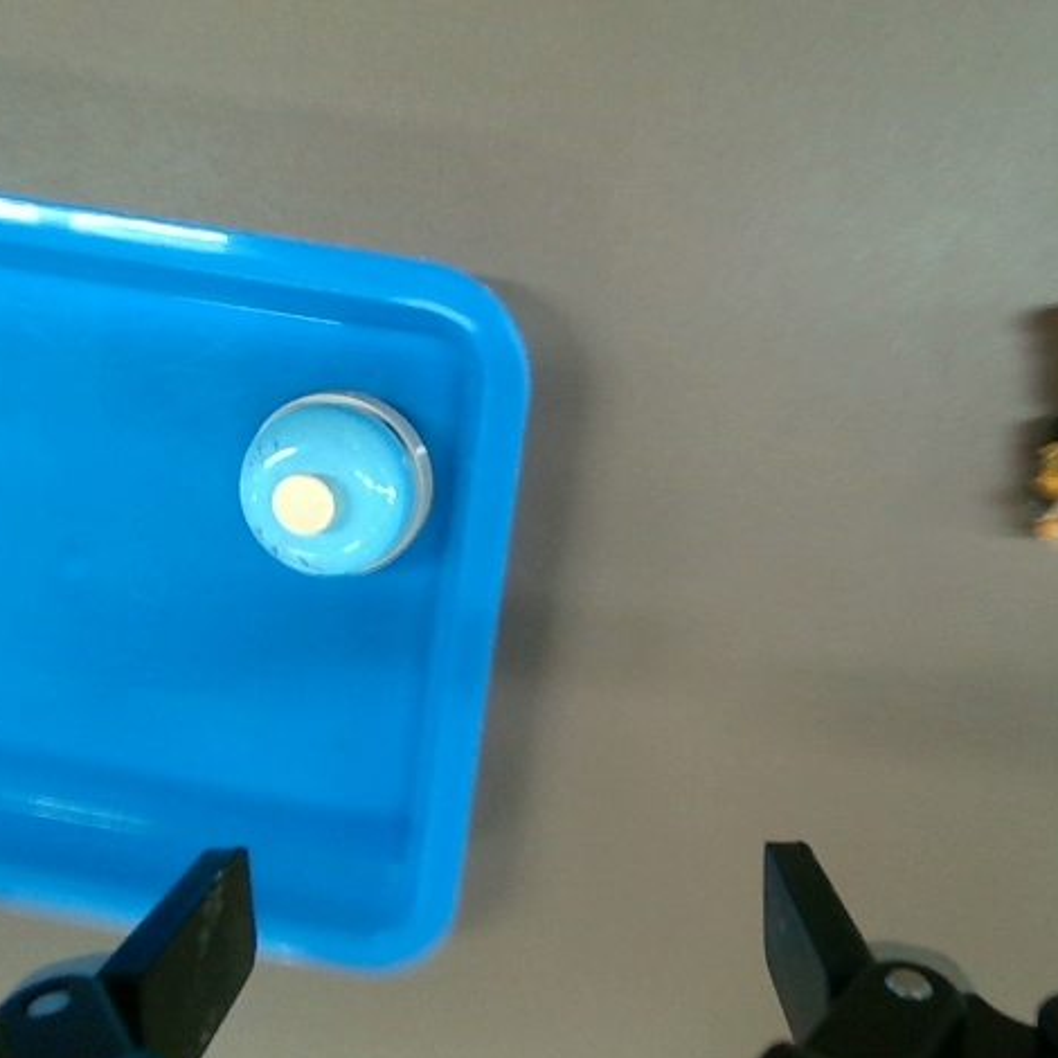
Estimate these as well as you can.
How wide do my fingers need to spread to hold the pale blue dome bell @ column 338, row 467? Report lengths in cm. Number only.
6.1
